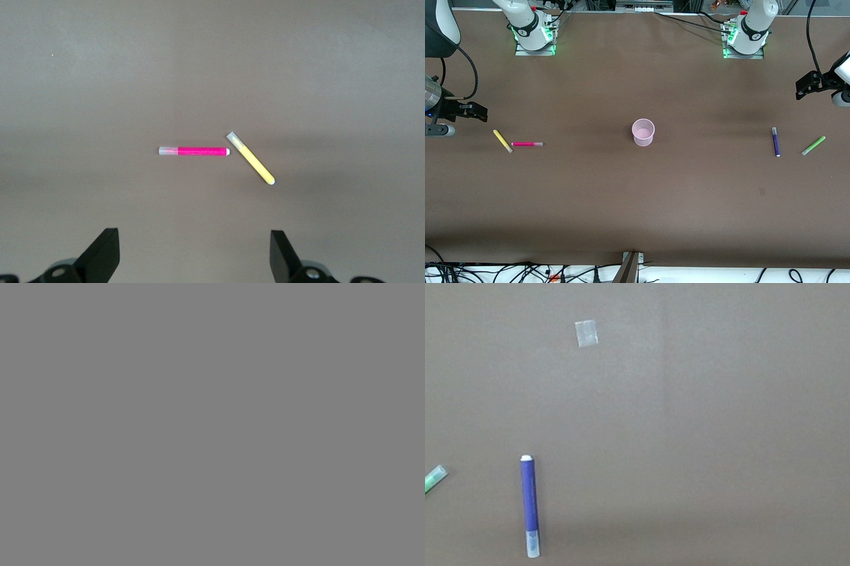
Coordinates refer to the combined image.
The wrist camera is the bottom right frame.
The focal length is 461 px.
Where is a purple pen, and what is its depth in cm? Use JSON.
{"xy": [530, 506], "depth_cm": 58.7}
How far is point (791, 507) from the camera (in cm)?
58.6
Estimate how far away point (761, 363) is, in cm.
55.8
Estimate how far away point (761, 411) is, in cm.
56.7
